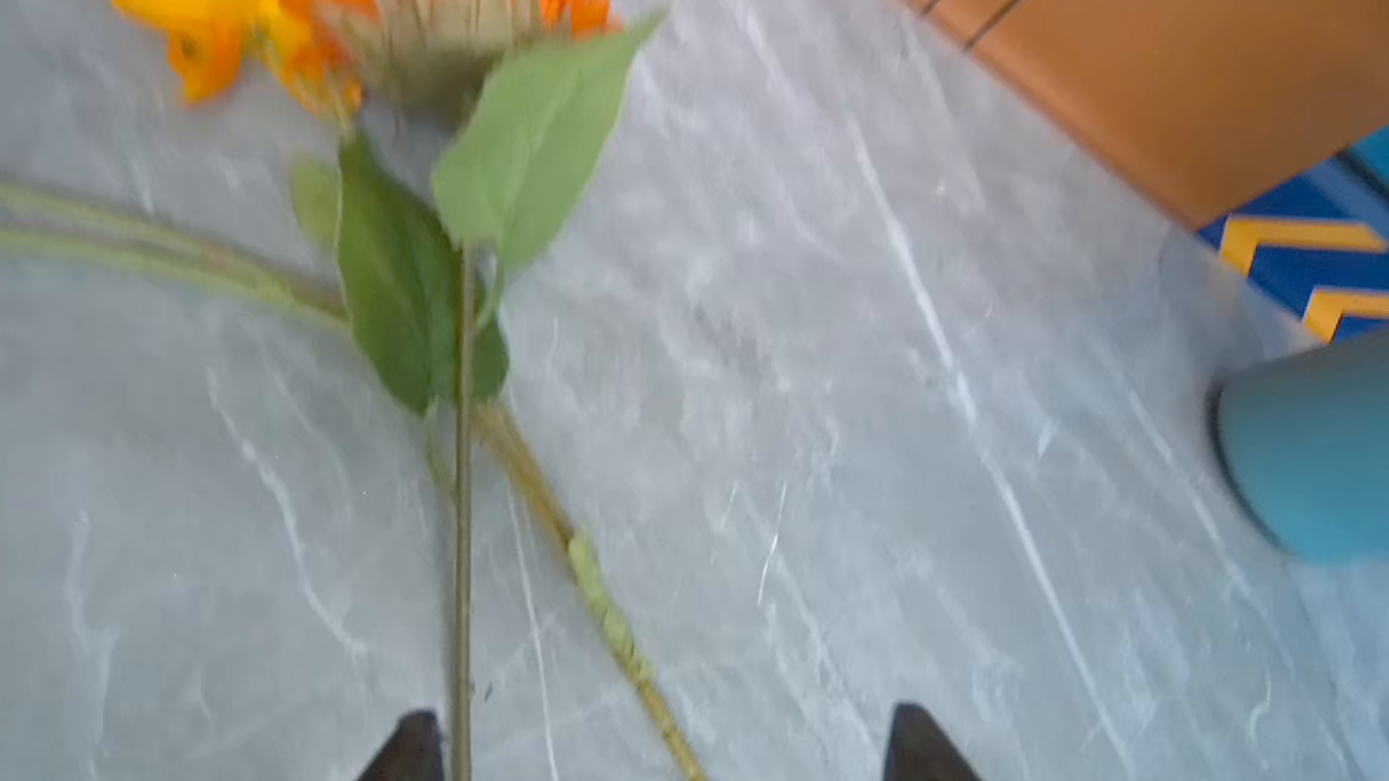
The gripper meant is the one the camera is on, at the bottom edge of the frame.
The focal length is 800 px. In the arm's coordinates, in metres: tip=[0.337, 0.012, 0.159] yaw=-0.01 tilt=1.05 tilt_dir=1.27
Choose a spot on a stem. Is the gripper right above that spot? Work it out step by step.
Stem: at (501, 435)
Spot straight below the gripper: (401, 774)
Offset right in the image ≈ 0.016 m
Offset up in the image ≈ 0.087 m
Image right, in the arm's axes = (cos(yaw), sin(yaw)) = (cos(-0.01), sin(-0.01)) = (1.000, -0.010)
Image up, in the arm's axes = (-sin(yaw), cos(yaw)) = (0.010, 1.000)
Move = offset right · image right + offset up · image up = 0.016 · (1.000, -0.010) + 0.087 · (0.010, 1.000) = (0.017, 0.087) m
Goal = tip + move = (0.337, 0.012) + (0.017, 0.087) = (0.354, 0.099) m
Distance to move = √(0.017² + 0.087²) = 0.089 m
Lined up (within 0.02 m)? 0.089 ≥ 0.02, so no
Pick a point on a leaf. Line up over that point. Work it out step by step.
Leaf: at (518, 162)
Spot straight below the gripper: (401, 774)
Offset right in the image ≈ 0.001 m
Offset up in the image ≈ 0.151 m
Image right, in the arm's axes = (cos(yaw), sin(yaw)) = (cos(-0.01), sin(-0.01)) = (1.000, -0.010)
Image up, in the arm's axes = (-sin(yaw), cos(yaw)) = (0.010, 1.000)
Move = offset right · image right + offset up · image up = 0.001 · (1.000, -0.010) + 0.151 · (0.010, 1.000) = (0.003, 0.151) m
Goal = tip + move = (0.337, 0.012) + (0.003, 0.151) = (0.340, 0.163) m
Distance to move = √(0.003² + 0.151²) = 0.151 m
Lined up before the move (within 0.02 m)? 0.151 ≥ 0.02, so no
